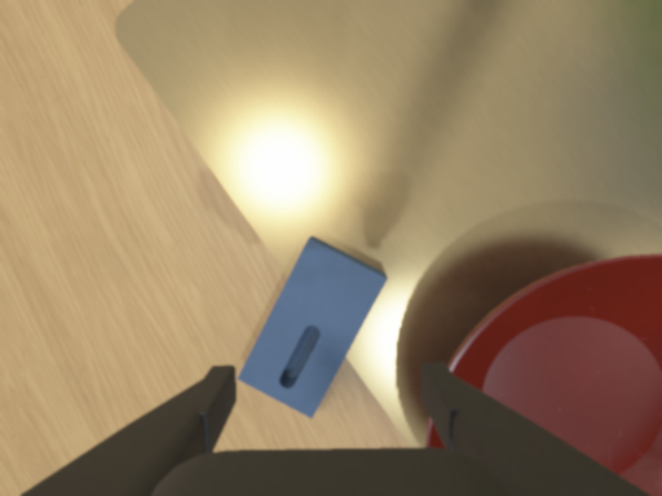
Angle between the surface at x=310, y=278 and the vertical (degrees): 90
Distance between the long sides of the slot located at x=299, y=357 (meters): 0.010
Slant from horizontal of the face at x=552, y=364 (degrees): 0
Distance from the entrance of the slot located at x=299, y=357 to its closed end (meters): 0.016
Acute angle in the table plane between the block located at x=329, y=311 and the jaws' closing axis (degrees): 62
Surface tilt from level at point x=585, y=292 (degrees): 47
